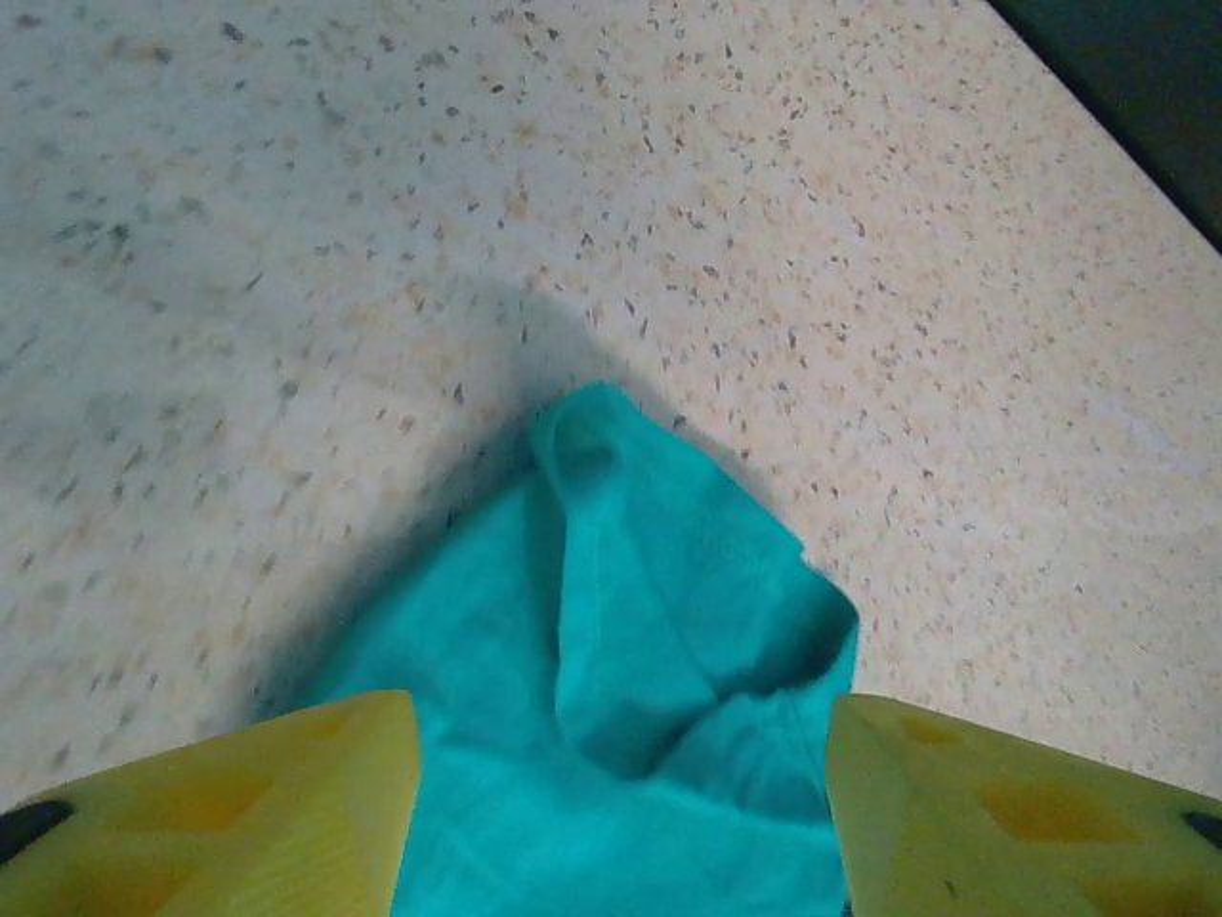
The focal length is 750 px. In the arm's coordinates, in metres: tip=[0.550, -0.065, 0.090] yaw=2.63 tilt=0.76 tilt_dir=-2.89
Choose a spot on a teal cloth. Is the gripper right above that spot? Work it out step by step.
Teal cloth: pixel (621, 650)
Spot straight below the gripper: (440, 637)
Gap right in the image ≈ 0.044 m
Gap up in the image ≈ -0.009 m
Image right, in the arm's axes = (cos(yaw), sin(yaw)) = (cos(2.63), sin(2.63)) = (-0.872, 0.490)
Image up, in the arm's axes = (-sin(yaw), cos(yaw)) = (-0.490, -0.872)
Move = gap right × image right + gap up × image up = 0.044 × (-0.872, 0.490) + (-0.009) × (-0.490, -0.872) = (-0.034, 0.029) m
Goal = tip + move = (0.550, -0.065) + (-0.034, 0.029) = (0.516, -0.036) m
Distance to move = √((-0.034)² + 0.029²) = 0.045 m
Lined up (within 0.02 m)? 0.045 ≥ 0.02, so no
